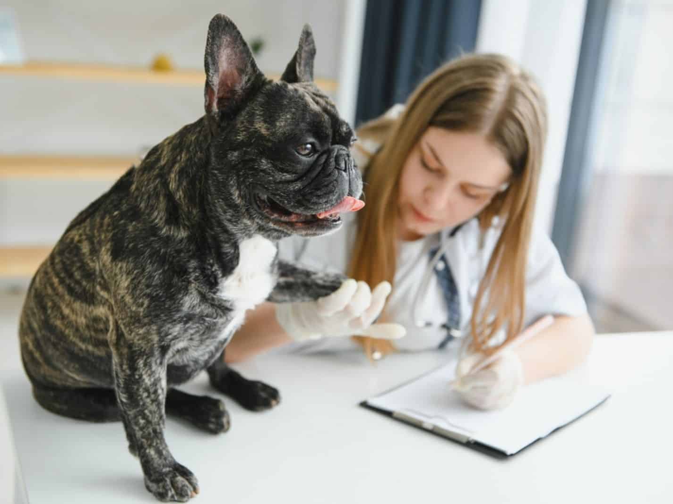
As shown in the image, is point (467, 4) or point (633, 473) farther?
point (467, 4)

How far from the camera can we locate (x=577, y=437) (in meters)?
1.09

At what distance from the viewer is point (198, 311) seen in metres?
0.86

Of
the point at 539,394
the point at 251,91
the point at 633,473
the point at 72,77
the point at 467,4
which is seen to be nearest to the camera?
the point at 251,91

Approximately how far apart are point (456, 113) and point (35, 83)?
2198 millimetres

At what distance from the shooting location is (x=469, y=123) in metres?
1.30

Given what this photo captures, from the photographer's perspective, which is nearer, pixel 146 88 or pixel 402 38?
pixel 402 38

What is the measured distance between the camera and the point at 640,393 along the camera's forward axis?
4.11 feet

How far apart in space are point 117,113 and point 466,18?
4.86ft

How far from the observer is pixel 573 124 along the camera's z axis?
2585 millimetres

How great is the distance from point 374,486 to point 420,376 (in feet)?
1.15

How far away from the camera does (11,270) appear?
9.02 feet

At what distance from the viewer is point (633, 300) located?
2.78 metres

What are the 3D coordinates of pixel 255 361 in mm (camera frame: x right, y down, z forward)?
(-137, 186, 1279)

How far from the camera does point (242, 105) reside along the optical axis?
0.79 m

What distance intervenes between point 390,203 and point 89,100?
80.5 inches

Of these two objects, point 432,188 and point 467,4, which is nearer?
point 432,188

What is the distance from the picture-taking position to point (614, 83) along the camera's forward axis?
2.55 metres

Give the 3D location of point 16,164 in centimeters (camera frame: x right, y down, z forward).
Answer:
(-118, -32, 277)

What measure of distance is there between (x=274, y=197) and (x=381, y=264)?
59 centimetres

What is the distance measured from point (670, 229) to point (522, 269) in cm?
166

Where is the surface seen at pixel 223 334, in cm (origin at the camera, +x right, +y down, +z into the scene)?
(-14, 10, 93)

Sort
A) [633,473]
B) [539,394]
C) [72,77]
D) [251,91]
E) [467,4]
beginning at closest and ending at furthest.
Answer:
[251,91] → [633,473] → [539,394] → [467,4] → [72,77]
